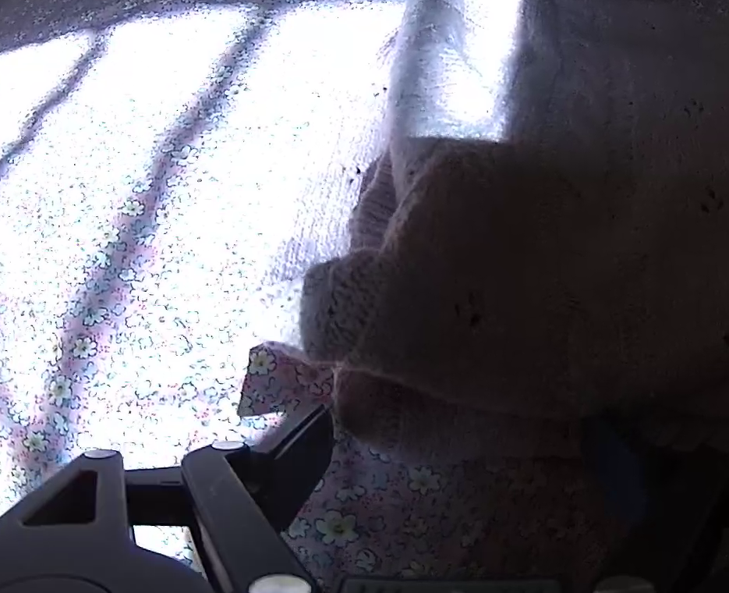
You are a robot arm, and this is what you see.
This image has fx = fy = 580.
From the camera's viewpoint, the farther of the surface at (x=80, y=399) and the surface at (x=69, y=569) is the surface at (x=80, y=399).
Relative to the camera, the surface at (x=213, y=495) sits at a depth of 84 mm.
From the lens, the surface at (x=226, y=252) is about 231 mm away.
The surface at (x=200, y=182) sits 254 mm from the camera.
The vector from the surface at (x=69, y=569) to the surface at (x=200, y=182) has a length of 212 mm.
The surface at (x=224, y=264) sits 228 mm from the camera.
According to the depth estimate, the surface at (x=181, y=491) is 91 mm from the camera.
